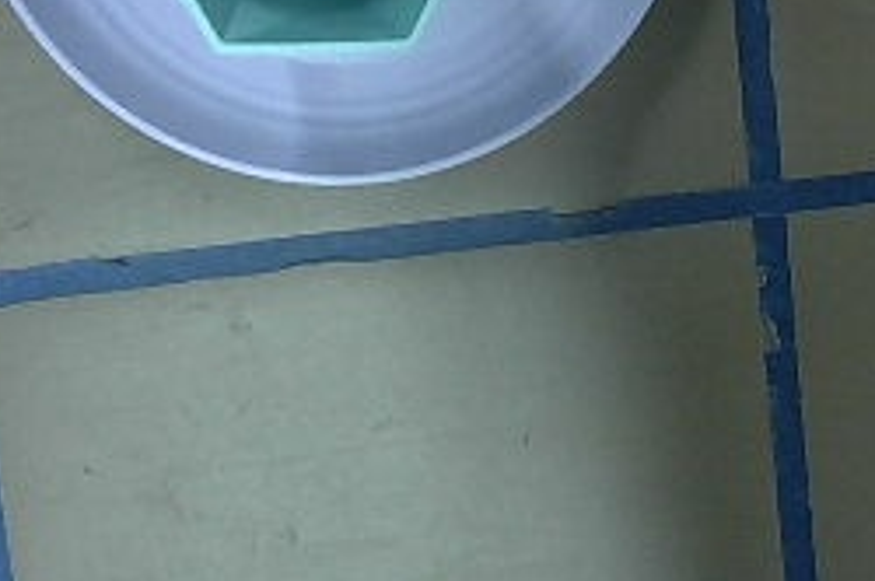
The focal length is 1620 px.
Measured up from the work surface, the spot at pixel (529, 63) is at 15mm.
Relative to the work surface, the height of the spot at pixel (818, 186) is 0mm.
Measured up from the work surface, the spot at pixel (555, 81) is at 23mm.
